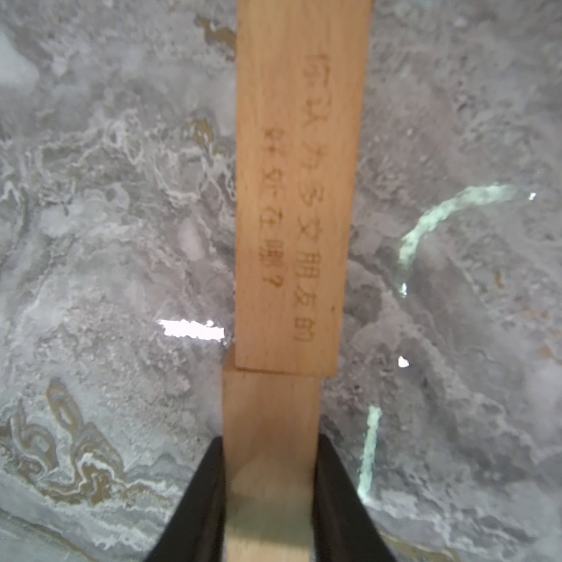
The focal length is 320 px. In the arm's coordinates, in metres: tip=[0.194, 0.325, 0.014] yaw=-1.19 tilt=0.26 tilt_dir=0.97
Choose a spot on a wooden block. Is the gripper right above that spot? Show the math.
Wooden block: at (301, 40)
Going straight down, the gripper lands at: (267, 455)
Error right in the image ≈ 0.008 m
Error up in the image ≈ 0.097 m
Image right, in the arm's axes = (cos(yaw), sin(yaw)) = (cos(-1.19), sin(-1.19)) = (0.372, -0.928)
Image up, in the arm's axes = (-sin(yaw), cos(yaw)) = (0.928, 0.372)
Move = error right · image right + error up · image up = 0.008 · (0.372, -0.928) + 0.097 · (0.928, 0.372) = (0.093, 0.029) m
Goal = tip + move = (0.194, 0.325) + (0.093, 0.029) = (0.287, 0.354) m
Length of the move = √(0.093² + 0.029²) = 0.097 m
Lined up (within 0.02 m)? 0.097 ≥ 0.02, so no
